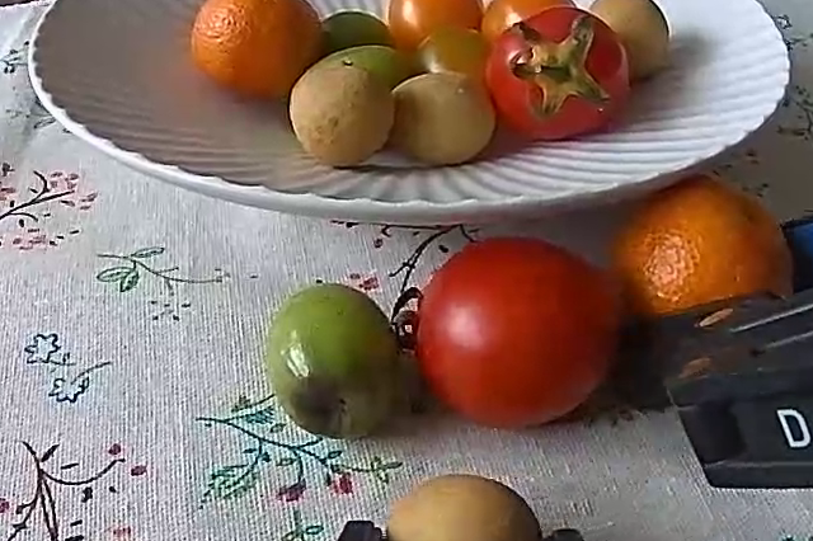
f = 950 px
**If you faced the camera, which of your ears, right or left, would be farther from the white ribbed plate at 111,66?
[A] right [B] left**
B

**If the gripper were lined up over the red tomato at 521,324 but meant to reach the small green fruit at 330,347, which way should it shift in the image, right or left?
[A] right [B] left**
B

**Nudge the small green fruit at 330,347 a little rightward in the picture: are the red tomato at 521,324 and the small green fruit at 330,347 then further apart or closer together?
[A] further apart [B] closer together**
B

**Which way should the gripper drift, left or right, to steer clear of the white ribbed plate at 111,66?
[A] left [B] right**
B

